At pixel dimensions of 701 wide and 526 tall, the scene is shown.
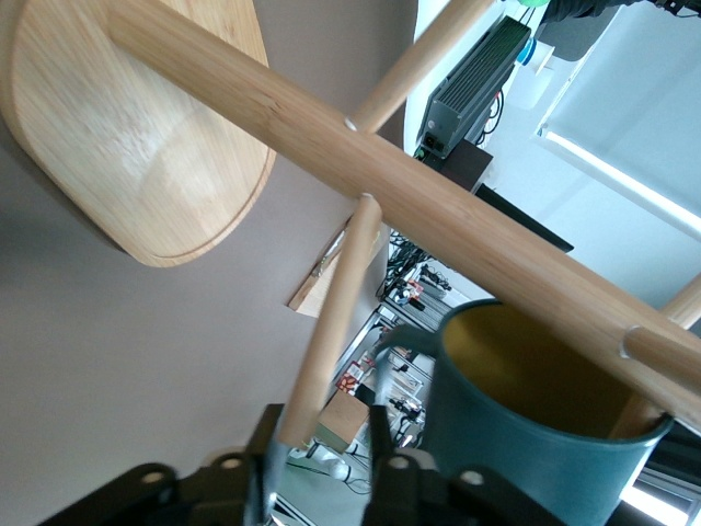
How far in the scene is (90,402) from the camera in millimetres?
338

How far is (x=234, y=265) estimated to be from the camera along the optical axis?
416mm

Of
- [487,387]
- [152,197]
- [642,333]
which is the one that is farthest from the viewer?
[152,197]

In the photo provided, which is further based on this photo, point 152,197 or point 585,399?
point 152,197

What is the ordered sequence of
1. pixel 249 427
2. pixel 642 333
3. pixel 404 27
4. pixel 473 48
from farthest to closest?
pixel 249 427
pixel 473 48
pixel 404 27
pixel 642 333

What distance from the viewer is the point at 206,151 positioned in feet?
0.859

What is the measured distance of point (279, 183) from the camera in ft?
1.286

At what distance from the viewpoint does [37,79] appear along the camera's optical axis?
0.156 metres

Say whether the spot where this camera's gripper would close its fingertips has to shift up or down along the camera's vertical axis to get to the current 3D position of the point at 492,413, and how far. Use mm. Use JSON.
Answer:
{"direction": "up", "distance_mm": 18}

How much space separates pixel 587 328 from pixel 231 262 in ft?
1.100

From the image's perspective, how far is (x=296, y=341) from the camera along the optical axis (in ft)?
2.911

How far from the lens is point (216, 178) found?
0.287 meters

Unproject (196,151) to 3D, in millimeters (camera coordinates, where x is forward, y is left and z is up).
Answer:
(254, 94, 70)

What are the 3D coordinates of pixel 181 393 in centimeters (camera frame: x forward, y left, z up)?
(49.7, 20.3, -14.8)

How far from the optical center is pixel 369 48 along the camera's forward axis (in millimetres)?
380

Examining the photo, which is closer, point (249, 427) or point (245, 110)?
point (245, 110)

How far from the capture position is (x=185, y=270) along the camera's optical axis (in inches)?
13.43

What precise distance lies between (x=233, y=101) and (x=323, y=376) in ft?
0.341

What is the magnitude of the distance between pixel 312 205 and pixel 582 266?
39.4 centimetres

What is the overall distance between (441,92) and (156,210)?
21.29 inches

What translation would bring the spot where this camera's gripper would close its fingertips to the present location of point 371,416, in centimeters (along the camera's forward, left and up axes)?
(-1.5, -1.7, 1.0)

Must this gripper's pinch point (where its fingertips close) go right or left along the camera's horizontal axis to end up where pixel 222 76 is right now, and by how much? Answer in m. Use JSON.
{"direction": "left", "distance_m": 0.037}

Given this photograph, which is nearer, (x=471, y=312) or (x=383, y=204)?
(x=383, y=204)

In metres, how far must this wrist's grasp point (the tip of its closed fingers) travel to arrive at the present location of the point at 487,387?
0.069

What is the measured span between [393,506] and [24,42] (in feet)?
0.612

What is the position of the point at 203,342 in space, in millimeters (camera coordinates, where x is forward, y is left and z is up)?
(462, 164, -81)
